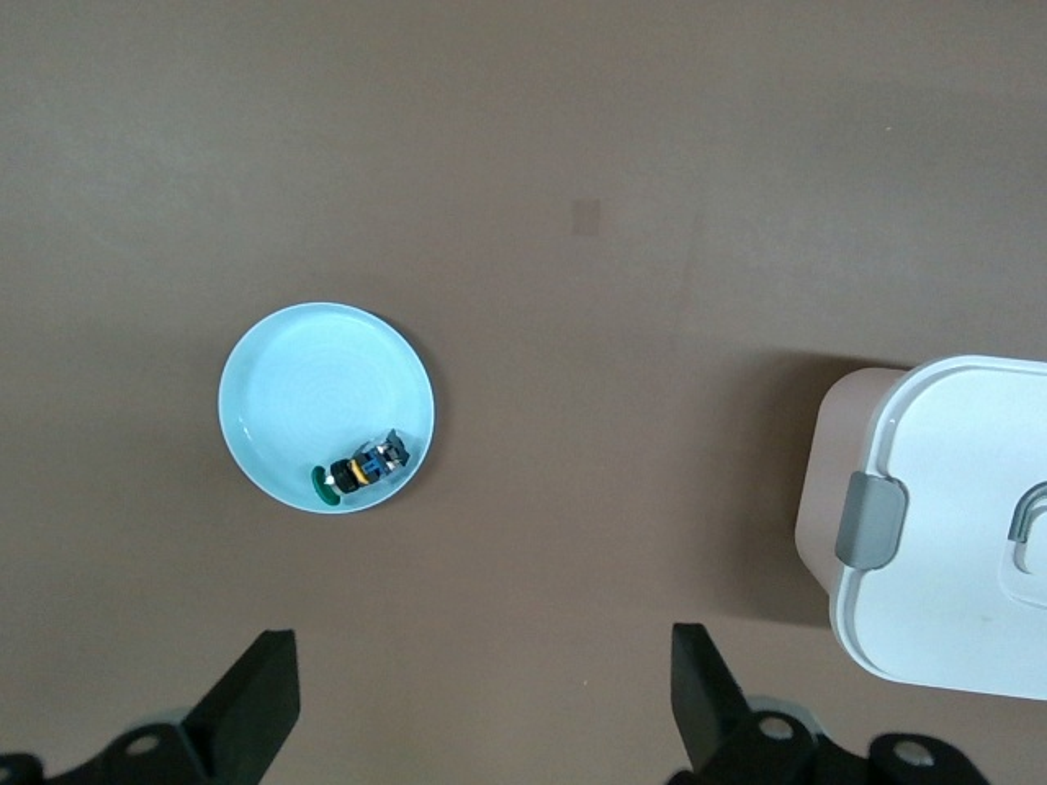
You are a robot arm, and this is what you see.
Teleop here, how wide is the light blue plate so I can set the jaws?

approx. 18.6cm

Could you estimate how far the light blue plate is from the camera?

approx. 55.4cm

